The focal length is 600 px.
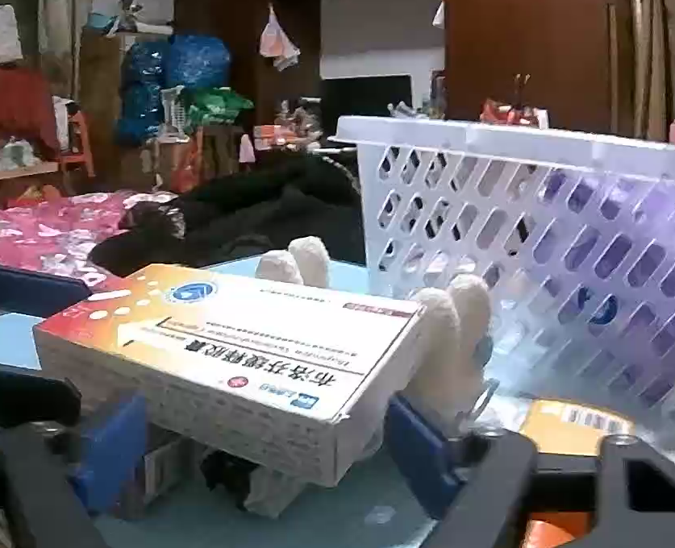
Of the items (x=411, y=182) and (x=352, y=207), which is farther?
(x=352, y=207)

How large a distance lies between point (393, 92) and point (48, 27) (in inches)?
87.21

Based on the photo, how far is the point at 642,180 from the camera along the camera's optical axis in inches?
8.56

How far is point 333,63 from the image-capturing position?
3.55 metres

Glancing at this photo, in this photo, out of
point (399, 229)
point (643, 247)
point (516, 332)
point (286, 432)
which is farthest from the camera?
point (399, 229)

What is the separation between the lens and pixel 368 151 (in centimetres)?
32.5

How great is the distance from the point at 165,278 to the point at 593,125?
2419mm

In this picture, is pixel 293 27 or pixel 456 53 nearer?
pixel 456 53

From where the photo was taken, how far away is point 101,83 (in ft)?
11.41

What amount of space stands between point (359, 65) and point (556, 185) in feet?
11.16

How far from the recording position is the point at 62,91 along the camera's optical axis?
3438mm

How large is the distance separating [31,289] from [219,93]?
3218mm

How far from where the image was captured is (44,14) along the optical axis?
3.25 meters

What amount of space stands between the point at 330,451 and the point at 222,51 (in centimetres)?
339.8

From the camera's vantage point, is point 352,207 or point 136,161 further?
point 136,161

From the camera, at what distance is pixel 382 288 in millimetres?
348

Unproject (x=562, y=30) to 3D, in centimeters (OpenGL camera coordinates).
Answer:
(97.0, 100.6, -226.2)

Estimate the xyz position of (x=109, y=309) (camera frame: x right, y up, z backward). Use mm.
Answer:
(-81, -13, -205)

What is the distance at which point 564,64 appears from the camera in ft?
7.54

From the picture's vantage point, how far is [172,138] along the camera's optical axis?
3.19m

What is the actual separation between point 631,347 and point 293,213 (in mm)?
1311

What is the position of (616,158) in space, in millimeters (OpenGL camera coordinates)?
(112, 44, -218)

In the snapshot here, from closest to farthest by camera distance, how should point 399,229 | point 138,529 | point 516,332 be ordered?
point 138,529 → point 516,332 → point 399,229
